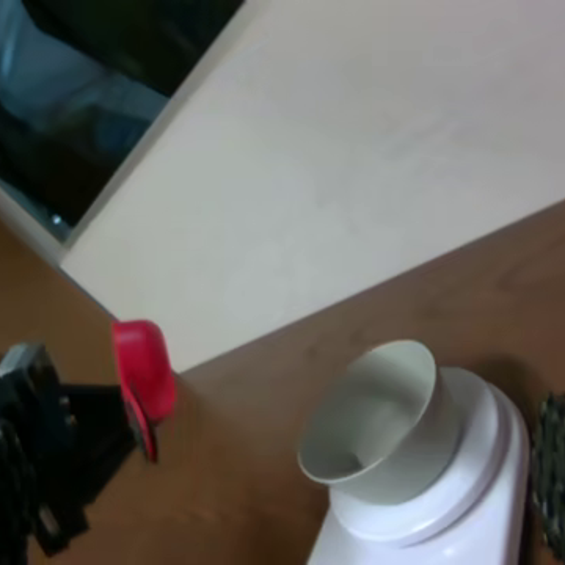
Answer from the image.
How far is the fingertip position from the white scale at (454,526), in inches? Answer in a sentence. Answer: Measured at the fingertips, my distance to the white scale is 10.3 inches.
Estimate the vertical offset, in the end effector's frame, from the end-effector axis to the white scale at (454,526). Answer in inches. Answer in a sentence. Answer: The up/down offset of the white scale at (454,526) from the tool axis, in the gripper frame, is 7.4 inches down.
